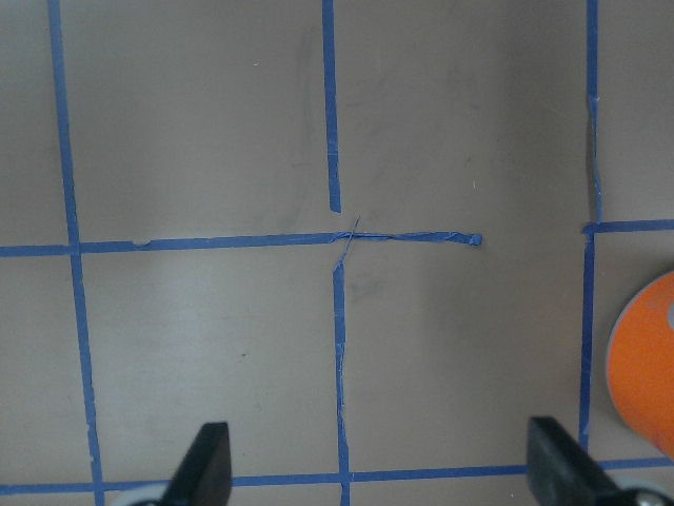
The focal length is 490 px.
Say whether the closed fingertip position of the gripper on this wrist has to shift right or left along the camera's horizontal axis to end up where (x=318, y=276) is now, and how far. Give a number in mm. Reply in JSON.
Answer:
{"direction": "left", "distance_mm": 31}

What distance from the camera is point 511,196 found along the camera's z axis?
453 mm

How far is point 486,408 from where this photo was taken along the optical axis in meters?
0.473

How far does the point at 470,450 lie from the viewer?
477 millimetres

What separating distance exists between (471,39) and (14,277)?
0.475 m

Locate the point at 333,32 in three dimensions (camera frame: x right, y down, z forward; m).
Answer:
(-0.005, -0.199, 0.437)

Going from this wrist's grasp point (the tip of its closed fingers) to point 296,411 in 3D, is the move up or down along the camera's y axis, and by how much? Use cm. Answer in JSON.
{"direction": "down", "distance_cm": 9.4}

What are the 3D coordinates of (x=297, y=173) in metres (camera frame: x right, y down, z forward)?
(-0.038, -0.075, 0.449)

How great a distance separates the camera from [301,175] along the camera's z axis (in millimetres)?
450

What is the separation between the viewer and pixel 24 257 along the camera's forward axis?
45.5 cm

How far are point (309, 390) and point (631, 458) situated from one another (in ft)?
1.064

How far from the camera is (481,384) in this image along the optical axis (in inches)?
18.53

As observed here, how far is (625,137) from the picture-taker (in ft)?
1.469

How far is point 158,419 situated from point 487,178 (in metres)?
0.386

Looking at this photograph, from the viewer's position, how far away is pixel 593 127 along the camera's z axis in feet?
1.466

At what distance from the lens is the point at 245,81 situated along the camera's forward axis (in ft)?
1.446

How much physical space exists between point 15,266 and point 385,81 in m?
0.384

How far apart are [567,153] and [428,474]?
334mm

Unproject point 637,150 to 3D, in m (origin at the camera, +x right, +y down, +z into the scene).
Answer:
(0.276, -0.096, 0.449)

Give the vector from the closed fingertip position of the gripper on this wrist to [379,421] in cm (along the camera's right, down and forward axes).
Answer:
(2.8, 10.3, 31.3)

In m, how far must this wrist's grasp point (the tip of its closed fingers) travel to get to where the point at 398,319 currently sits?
0.307

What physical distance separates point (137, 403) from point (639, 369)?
454 mm
